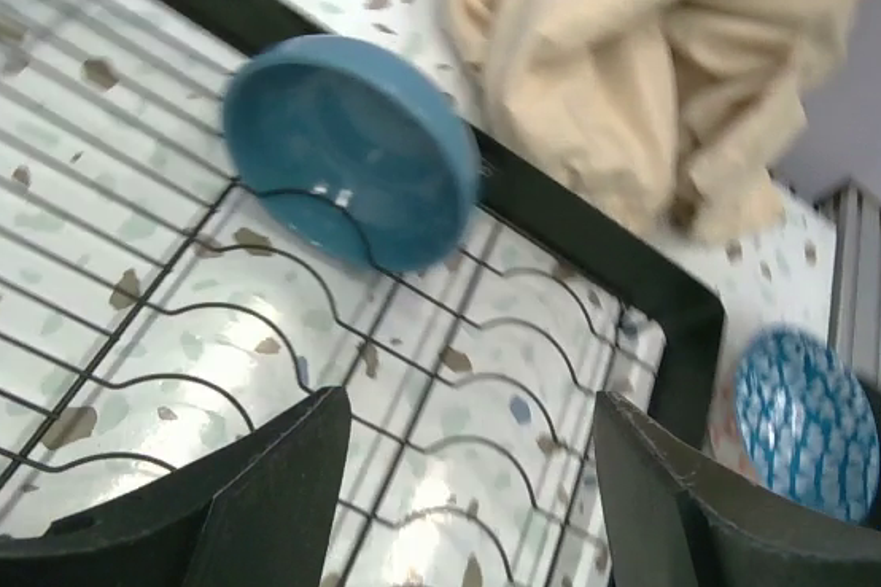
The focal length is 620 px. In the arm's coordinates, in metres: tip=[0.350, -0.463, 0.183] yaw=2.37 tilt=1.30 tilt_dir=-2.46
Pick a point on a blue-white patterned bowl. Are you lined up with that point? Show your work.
Blue-white patterned bowl: pixel (803, 414)
Spot straight below the gripper: (344, 492)
Offset right in the image ≈ 0.292 m
Offset up in the image ≈ 0.062 m
Image right, in the arm's axes = (cos(yaw), sin(yaw)) = (cos(2.37), sin(2.37)) = (-0.717, 0.697)
Image up, in the arm's axes = (-sin(yaw), cos(yaw)) = (-0.697, -0.717)
Move = offset right × image right + offset up × image up = 0.292 × (-0.717, 0.697) + 0.062 × (-0.697, -0.717) = (-0.253, 0.159) m
New position = tip + move = (0.350, -0.463) + (-0.253, 0.159) = (0.097, -0.304) m
Length of the move = √((-0.253)² + 0.159²) = 0.299 m
Lined up (within 0.02 m)? 0.299 ≥ 0.02, so no
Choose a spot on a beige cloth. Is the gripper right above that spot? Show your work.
Beige cloth: pixel (644, 50)
Spot straight below the gripper: (344, 492)
Offset right in the image ≈ 0.141 m
Offset up in the image ≈ 0.258 m
Image right, in the arm's axes = (cos(yaw), sin(yaw)) = (cos(2.37), sin(2.37)) = (-0.717, 0.697)
Image up, in the arm's axes = (-sin(yaw), cos(yaw)) = (-0.697, -0.717)
Move = offset right × image right + offset up × image up = 0.141 × (-0.717, 0.697) + 0.258 × (-0.697, -0.717) = (-0.281, -0.087) m
New position = tip + move = (0.350, -0.463) + (-0.281, -0.087) = (0.069, -0.550) m
Length of the move = √((-0.281)² + (-0.087)²) = 0.294 m
Lined up (within 0.02 m)? 0.294 ≥ 0.02, so no
